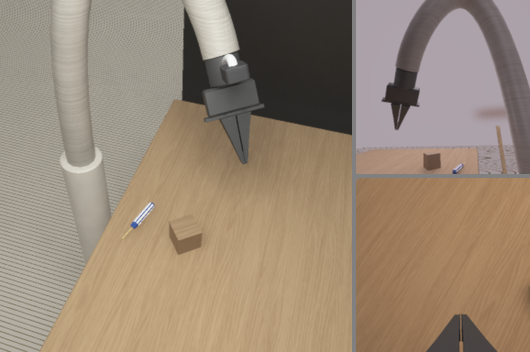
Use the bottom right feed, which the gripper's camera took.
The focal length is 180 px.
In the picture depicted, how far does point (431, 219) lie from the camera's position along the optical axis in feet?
1.248

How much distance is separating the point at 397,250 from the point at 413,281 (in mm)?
79

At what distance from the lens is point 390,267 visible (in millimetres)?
358

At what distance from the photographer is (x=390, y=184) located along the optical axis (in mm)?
454

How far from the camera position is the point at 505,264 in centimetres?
30.2

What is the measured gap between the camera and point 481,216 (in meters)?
0.353

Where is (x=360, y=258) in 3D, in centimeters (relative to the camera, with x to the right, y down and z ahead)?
(-16.7, -1.3, 38.5)

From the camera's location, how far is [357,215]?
43.8cm

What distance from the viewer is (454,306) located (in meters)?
0.297

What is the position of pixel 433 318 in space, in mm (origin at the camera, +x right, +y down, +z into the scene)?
(-15, 86, 298)

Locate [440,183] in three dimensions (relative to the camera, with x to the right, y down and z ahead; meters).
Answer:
(-0.006, -0.185, 0.417)

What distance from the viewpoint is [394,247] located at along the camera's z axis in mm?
375

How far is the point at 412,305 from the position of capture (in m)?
0.316
